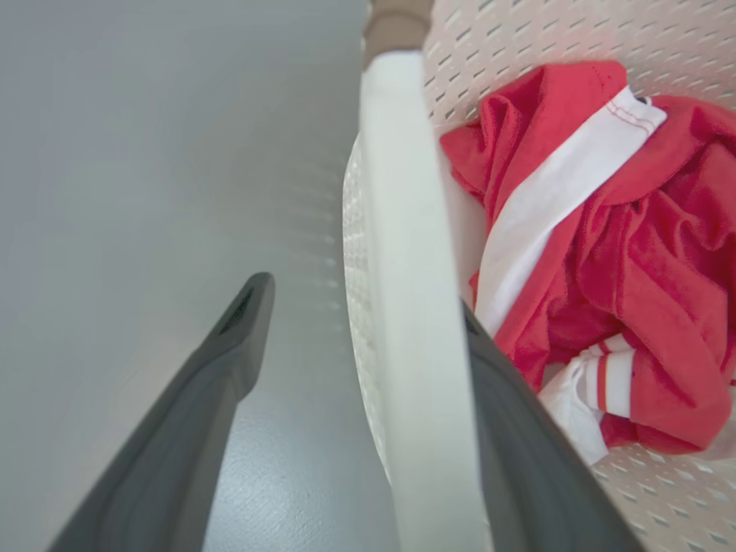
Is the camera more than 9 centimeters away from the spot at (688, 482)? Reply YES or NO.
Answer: YES.
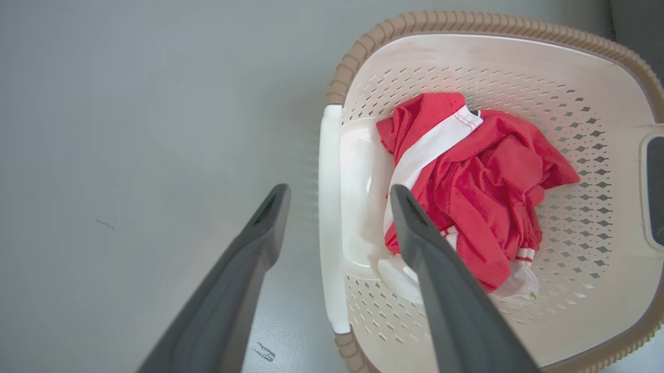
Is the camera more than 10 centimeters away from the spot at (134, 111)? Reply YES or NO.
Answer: YES.
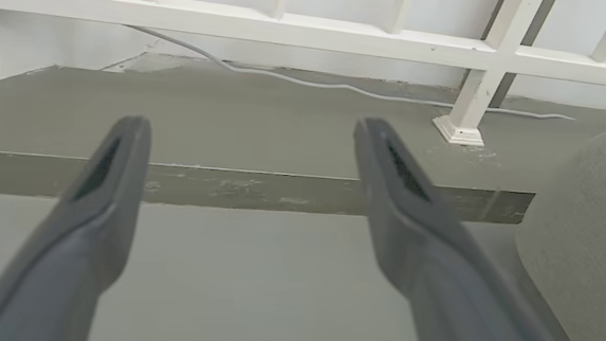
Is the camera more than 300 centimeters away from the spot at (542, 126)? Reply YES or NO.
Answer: NO.
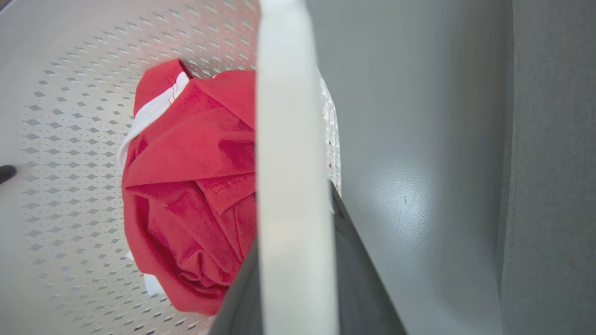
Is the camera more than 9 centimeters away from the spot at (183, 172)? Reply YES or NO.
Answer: YES.
